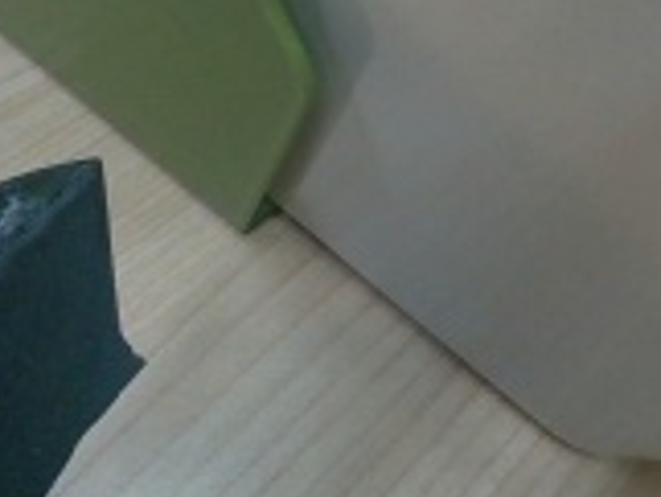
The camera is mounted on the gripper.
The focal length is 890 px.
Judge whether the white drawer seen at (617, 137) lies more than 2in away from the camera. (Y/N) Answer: Y
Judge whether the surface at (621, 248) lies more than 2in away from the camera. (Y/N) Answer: Y
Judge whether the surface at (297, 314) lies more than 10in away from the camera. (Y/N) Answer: N
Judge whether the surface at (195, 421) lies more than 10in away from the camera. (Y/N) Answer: N
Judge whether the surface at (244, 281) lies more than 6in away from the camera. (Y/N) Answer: Y
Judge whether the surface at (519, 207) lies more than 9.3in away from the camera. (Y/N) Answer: N
